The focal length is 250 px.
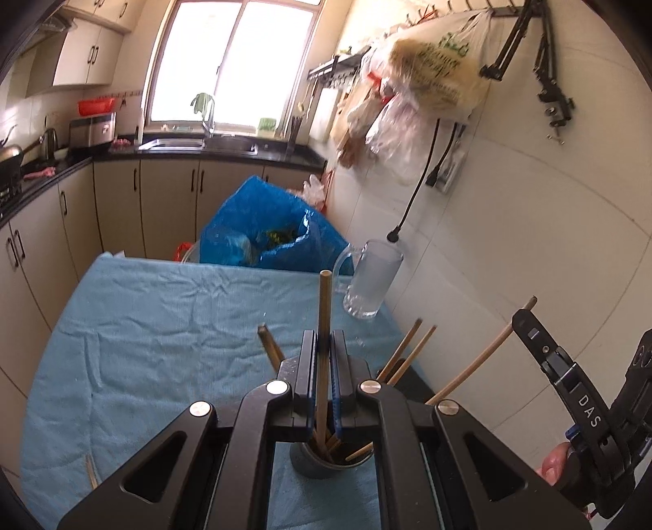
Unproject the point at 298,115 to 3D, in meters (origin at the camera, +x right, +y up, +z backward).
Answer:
(-0.177, 1.111, -1.510)

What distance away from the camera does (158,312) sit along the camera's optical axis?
37.5 cm

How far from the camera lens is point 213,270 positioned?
0.510 metres

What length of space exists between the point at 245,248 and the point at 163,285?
13.56 inches

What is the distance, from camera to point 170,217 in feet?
4.141

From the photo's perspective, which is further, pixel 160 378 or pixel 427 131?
pixel 427 131

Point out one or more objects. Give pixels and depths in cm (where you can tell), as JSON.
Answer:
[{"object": "blue plastic bag", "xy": [269, 232], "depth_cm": 81.9}, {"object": "loose chopstick", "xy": [91, 471]}, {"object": "glass mug", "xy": [373, 281]}, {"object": "blue cloth", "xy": [155, 334], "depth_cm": 33.6}, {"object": "upright wooden chopstick", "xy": [324, 310]}, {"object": "dark grey holder cup", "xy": [322, 465], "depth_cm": 18.7}]

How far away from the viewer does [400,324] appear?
693 mm

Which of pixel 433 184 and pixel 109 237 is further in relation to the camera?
pixel 109 237

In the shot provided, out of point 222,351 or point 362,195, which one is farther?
point 362,195

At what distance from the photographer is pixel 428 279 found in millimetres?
601

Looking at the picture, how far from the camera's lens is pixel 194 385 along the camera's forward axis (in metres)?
0.298

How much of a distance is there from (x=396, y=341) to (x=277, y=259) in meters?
0.342

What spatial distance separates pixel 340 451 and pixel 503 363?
0.360 metres

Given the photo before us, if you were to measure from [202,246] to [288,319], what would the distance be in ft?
1.189

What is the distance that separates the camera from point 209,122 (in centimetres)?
132.6

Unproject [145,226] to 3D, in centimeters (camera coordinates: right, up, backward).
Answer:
(-109.7, 28.3, -123.8)

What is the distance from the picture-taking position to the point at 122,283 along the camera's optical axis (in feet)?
1.270
